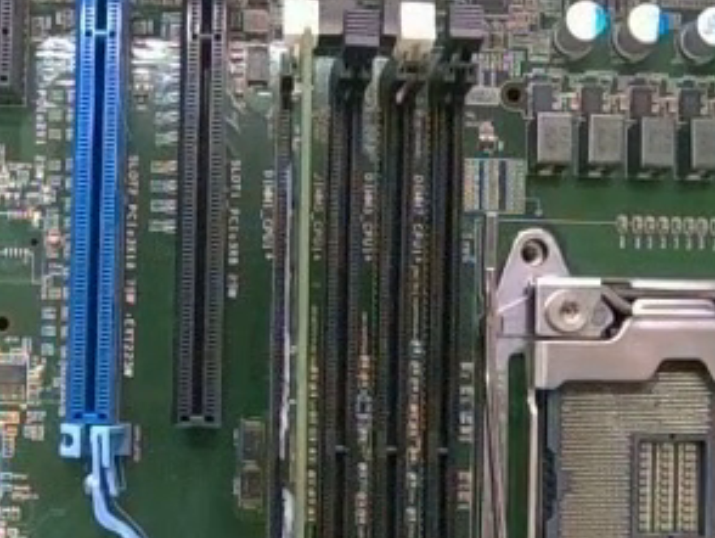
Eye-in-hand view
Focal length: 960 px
Input: Locate the processor socket and estimate the distance from the camera (m). (Use null if it's out of view.)
Output: (677, 485), 0.20 m
Input: Length of the straight line joining the surface at (480, 334) and the ram seen at (283, 361) in m? Roughly is fine. (Use null if it's out of view.)
Output: 0.04 m
